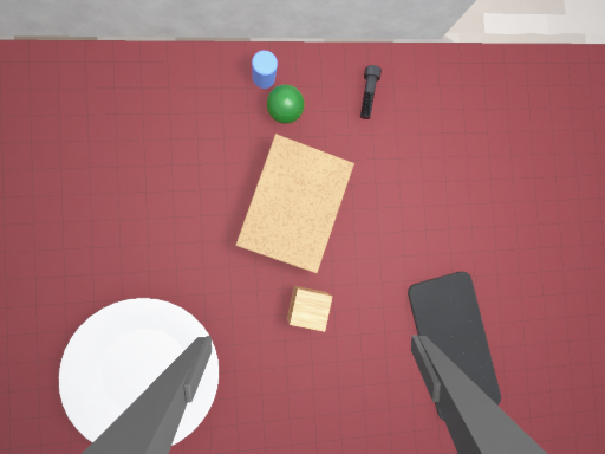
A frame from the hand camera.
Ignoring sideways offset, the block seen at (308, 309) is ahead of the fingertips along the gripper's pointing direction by 241 mm.
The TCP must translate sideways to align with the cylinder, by 46 mm left.
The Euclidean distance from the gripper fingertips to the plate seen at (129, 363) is 338 mm.
